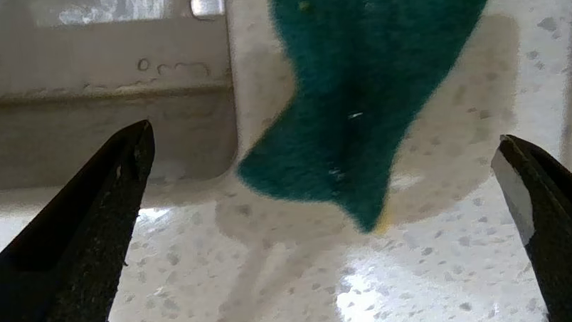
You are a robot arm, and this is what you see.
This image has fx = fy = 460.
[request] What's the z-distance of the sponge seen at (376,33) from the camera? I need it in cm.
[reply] 12.8 centimeters
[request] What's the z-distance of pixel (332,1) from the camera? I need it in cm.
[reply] 12.7 centimeters
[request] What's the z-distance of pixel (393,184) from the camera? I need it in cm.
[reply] 14.6 centimeters
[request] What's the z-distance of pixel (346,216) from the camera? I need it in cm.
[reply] 14.9 centimeters
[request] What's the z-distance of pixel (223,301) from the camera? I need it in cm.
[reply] 15.6 centimeters
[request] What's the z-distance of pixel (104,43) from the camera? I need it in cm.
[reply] 32.2 centimeters
